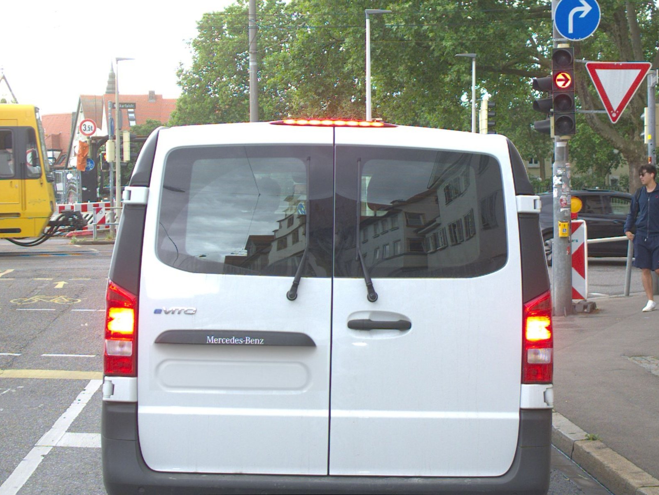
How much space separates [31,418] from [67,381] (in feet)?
6.26

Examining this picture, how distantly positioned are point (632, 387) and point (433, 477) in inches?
244

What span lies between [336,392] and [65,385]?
645 centimetres

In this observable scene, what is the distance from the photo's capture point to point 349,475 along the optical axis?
5.46 meters

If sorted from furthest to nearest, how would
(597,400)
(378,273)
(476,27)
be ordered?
(476,27) > (597,400) > (378,273)

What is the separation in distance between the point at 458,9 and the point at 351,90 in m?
7.70

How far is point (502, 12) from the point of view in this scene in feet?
139

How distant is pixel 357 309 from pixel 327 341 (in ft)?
0.56

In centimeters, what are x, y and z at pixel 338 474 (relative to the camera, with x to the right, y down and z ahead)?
(4, 87, 543)

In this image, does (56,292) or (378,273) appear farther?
(56,292)

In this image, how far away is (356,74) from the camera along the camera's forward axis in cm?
4851

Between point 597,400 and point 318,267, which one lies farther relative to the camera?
point 597,400

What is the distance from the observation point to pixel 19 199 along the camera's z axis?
104 feet

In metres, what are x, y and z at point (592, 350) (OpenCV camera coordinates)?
(2.63, 1.02, 14.14)

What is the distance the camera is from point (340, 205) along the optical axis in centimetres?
544

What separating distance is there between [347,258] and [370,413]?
23.6 inches

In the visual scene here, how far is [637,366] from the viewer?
42.2 ft

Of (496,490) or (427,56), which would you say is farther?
(427,56)

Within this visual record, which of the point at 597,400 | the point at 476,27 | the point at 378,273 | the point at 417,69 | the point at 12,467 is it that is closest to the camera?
the point at 378,273

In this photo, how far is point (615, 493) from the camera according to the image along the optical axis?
7.85m

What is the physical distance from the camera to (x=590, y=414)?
9806 mm

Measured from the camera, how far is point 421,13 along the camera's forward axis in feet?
138

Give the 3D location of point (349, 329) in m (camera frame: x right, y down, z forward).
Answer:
(0.08, 0.31, 5.42)
